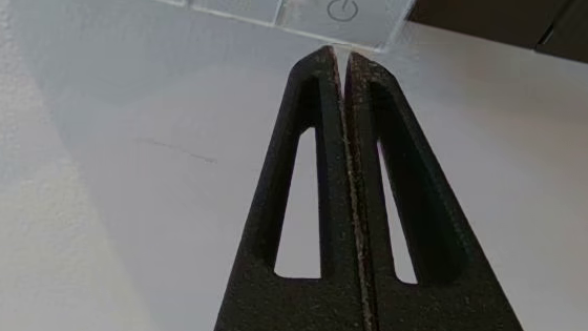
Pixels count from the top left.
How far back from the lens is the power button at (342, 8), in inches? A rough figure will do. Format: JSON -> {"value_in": 4}
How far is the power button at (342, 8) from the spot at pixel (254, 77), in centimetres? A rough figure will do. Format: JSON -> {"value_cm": 4}
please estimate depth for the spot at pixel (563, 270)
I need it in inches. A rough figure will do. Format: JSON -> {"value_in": 9}
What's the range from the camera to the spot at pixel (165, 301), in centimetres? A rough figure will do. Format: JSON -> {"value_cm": 24}
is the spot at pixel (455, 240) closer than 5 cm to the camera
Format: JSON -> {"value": false}
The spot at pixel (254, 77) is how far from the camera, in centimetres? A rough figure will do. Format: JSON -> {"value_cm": 15}
